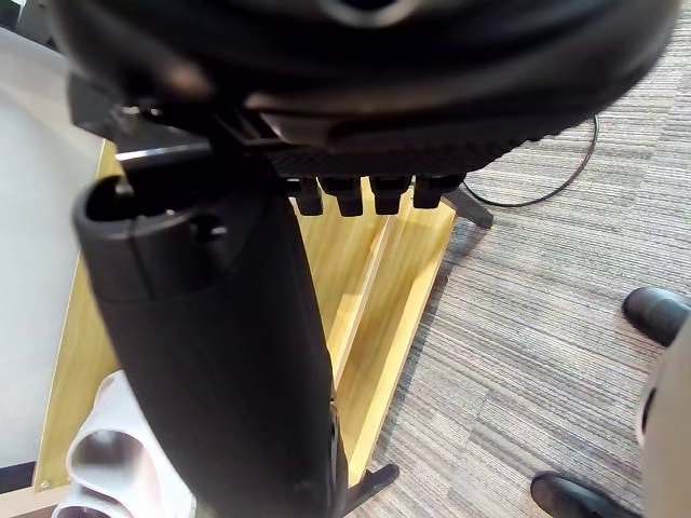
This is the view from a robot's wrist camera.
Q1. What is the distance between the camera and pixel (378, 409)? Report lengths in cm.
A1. ~58.1 cm.

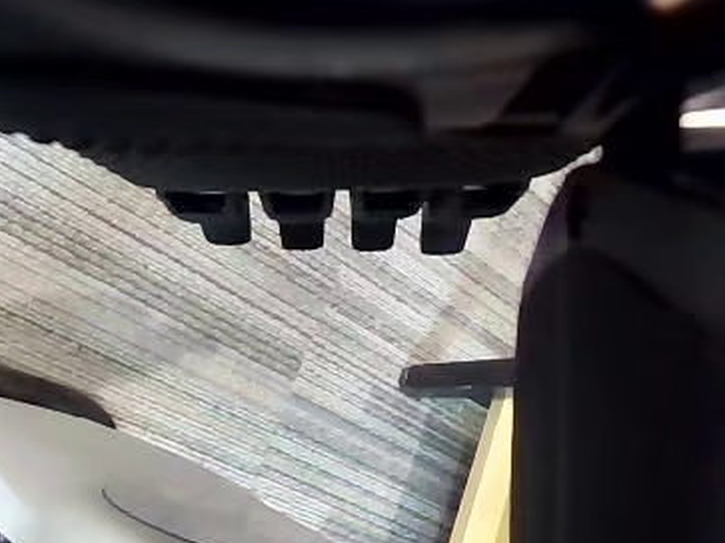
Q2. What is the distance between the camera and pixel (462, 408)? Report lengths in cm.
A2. ~53.5 cm.

